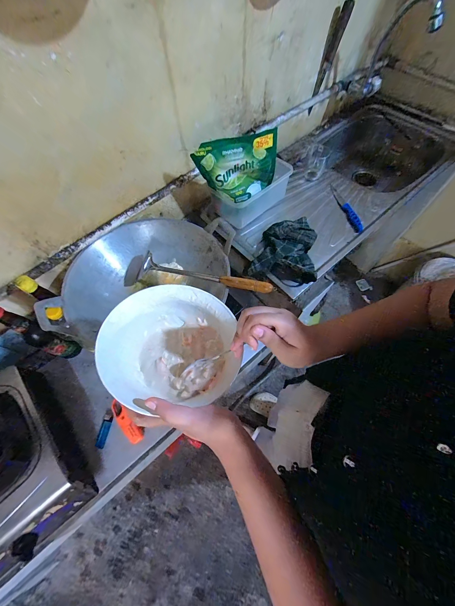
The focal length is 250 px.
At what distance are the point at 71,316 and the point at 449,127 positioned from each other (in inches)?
57.28

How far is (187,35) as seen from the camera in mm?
483

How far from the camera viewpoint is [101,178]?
57.3 cm

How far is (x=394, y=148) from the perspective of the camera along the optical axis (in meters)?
1.06

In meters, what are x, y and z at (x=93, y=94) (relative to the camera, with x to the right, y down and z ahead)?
(-0.247, -0.386, 0.459)

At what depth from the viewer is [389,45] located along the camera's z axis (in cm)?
83.6

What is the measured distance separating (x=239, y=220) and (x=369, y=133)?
812mm

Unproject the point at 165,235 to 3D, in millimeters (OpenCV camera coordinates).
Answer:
(-176, -191, 705)

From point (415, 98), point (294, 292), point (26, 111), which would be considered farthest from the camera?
point (415, 98)

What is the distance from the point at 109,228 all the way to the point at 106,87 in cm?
28.4

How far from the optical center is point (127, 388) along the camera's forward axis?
0.31 m

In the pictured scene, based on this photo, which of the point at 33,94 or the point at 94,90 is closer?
the point at 33,94

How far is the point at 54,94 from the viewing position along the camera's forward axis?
1.397 feet

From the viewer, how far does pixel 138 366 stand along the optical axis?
358mm

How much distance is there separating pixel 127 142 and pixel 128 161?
0.04 meters

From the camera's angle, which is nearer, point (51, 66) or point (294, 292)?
point (51, 66)

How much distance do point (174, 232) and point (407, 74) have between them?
1.14m

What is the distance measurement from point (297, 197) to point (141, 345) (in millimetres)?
728

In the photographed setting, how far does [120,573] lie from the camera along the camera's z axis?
96.9 centimetres

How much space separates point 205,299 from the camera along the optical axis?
39.4cm

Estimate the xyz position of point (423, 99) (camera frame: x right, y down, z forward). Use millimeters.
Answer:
(835, -868, 1063)

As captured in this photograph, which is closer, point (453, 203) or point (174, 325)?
point (174, 325)

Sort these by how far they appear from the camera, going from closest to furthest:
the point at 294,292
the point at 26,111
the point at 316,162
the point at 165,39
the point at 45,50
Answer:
the point at 45,50, the point at 26,111, the point at 165,39, the point at 294,292, the point at 316,162
